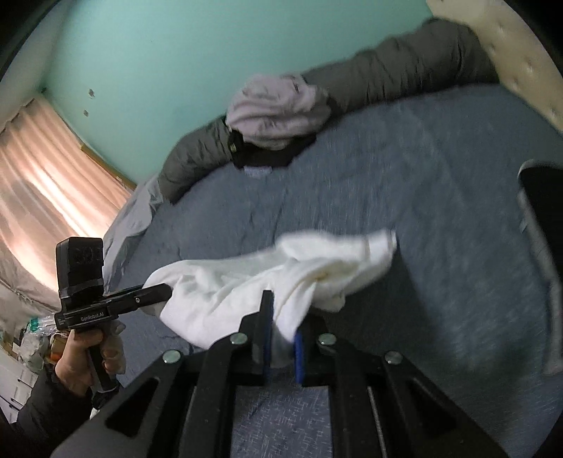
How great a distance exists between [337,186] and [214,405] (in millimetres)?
521

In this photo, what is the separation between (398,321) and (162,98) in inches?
64.11

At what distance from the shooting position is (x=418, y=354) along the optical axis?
0.23 meters

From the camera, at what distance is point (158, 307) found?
0.20 m

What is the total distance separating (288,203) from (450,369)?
0.52 metres

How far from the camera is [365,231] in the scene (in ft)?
1.30

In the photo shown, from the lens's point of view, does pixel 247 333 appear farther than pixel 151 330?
No

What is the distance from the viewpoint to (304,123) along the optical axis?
2.222ft

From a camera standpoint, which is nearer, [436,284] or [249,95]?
[436,284]

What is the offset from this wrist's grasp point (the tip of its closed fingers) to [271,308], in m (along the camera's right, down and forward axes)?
(-0.006, -0.007, -0.034)

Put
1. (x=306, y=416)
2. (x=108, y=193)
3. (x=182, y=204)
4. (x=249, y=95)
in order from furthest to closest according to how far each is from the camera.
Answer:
(x=108, y=193), (x=182, y=204), (x=249, y=95), (x=306, y=416)

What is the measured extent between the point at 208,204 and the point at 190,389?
89.9 cm

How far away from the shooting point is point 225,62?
0.84m

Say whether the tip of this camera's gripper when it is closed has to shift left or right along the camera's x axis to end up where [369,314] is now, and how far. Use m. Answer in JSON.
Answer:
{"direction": "right", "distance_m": 0.133}

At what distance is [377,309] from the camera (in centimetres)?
30.0

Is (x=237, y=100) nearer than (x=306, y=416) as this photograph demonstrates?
No

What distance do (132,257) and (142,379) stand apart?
1.41 m

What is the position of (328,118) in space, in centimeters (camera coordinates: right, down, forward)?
(17.2, -46.3, 70.4)

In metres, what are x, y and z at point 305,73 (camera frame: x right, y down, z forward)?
(0.105, -0.775, 0.771)

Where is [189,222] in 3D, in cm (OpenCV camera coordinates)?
(-40.7, -9.4, 89.4)

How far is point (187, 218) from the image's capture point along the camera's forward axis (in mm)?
931

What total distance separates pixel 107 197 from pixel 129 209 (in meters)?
0.44

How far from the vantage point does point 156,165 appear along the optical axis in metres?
1.54

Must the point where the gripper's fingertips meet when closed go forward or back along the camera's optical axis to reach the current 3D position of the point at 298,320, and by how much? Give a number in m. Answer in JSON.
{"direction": "back", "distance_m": 0.041}

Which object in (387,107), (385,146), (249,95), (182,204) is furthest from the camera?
(182,204)

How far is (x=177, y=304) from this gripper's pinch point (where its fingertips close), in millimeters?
105

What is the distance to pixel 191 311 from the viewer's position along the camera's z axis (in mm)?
157
